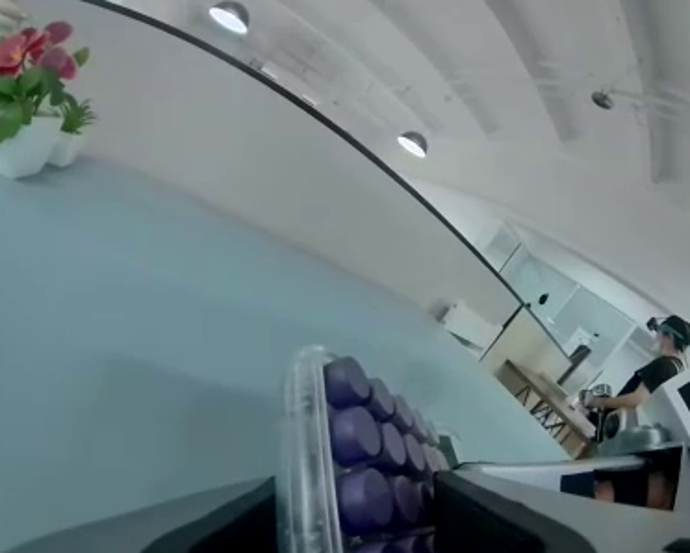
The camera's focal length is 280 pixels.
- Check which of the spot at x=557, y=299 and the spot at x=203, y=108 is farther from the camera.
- the spot at x=557, y=299
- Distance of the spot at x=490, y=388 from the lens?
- ~51.8 cm
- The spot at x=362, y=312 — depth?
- ~45.7 cm
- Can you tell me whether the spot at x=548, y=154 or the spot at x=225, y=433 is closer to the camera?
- the spot at x=225, y=433
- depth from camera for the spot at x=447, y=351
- ~57.0 cm
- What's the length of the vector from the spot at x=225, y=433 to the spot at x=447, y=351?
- ~53.3 cm
